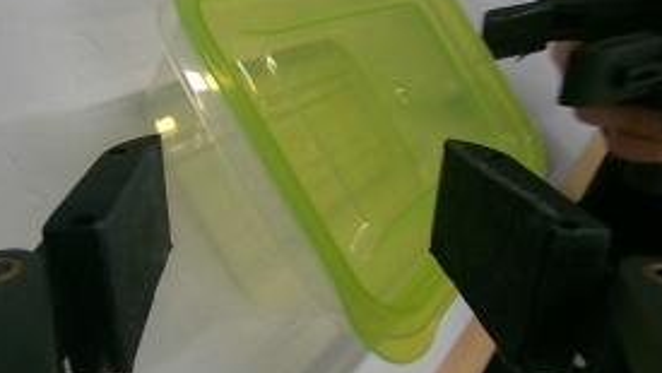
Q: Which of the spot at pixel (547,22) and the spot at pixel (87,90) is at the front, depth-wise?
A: spot at pixel (87,90)
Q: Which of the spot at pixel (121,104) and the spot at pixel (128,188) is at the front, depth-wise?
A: spot at pixel (128,188)
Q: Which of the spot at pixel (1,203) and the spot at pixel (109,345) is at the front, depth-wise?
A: spot at pixel (109,345)
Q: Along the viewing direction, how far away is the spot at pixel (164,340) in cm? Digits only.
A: 13.5
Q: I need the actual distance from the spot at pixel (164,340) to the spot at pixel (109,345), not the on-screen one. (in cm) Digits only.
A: 6.5
